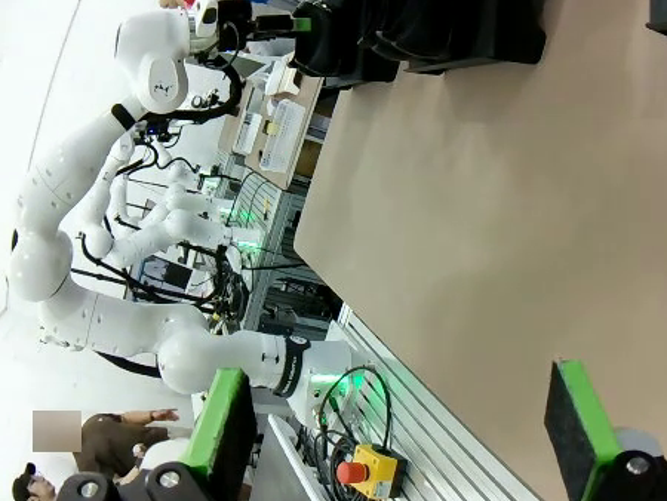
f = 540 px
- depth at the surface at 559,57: 51 centimetres
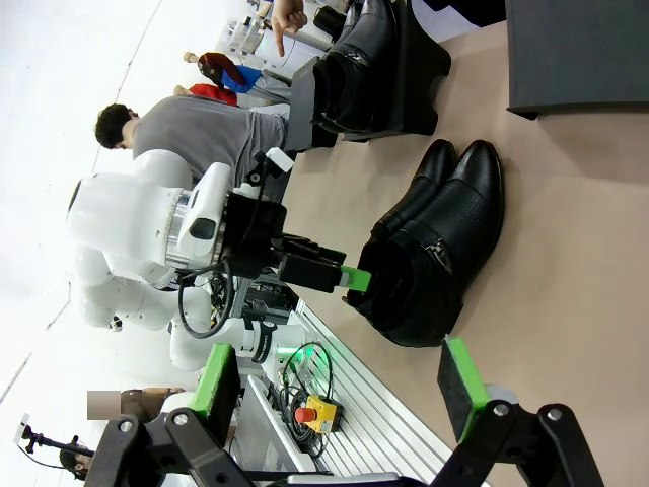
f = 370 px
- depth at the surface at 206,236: 34 centimetres
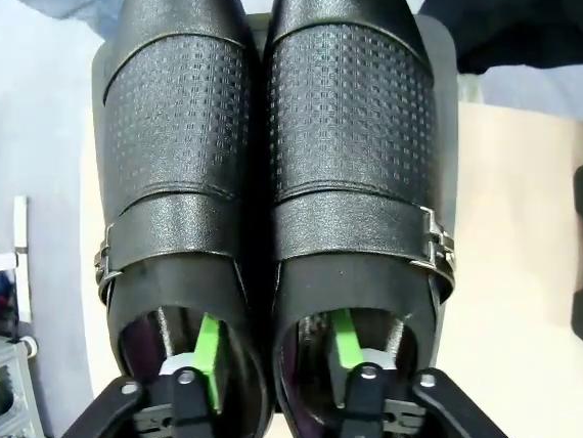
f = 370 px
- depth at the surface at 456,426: 8 centimetres
